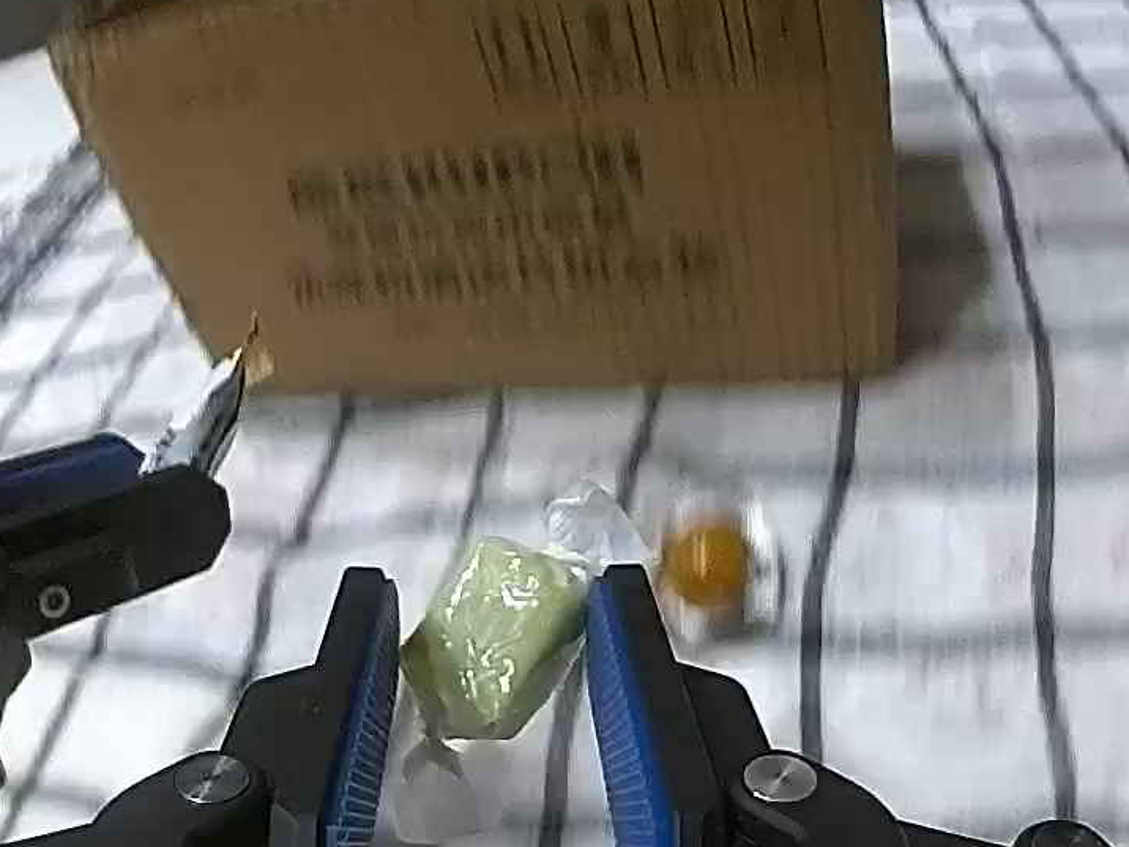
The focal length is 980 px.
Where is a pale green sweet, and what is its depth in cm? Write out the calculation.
Position in the image: (497, 630)
Endpoints: (437, 733), (547, 556)
Size in the image = sqrt((547 - 437)^2 + (733 - 556)^2) = 208 px
Actual size: about 2.8 cm
Distance from the camera = focal length * actual size / size in the image = 980 * 2.8 / 208 = 13.2 cm
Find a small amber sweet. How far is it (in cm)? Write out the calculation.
Position in the image: (708, 559)
Endpoints: (700, 609), (711, 515)
Size in the image = sqrt((711 - 700)^2 + (609 - 515)^2) = 95 px
Actual size: about 2.4 cm
Distance from the camera = focal length * actual size / size in the image = 980 * 2.4 / 95 = 24.8 cm
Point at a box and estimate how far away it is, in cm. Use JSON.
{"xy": [541, 97], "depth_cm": 23.5}
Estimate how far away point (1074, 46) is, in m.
0.386
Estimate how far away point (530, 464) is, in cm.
29.9
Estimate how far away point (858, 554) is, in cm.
24.1
